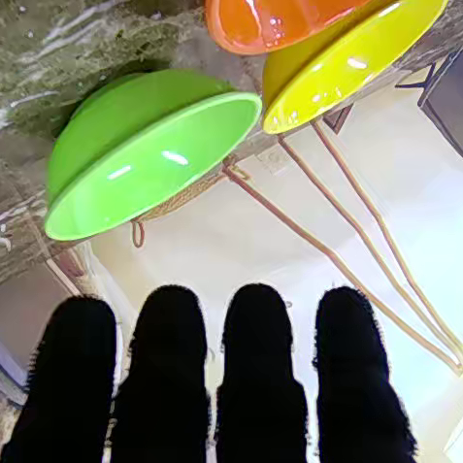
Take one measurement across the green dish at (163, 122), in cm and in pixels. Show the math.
Physical span ≈ 11.4 cm
Edges: (47, 200), (227, 83)
Span in the image = √((227 − 47)² + (200 − 83)²) = 215 px
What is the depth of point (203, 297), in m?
0.686
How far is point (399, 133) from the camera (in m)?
0.951
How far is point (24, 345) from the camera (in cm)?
54.7
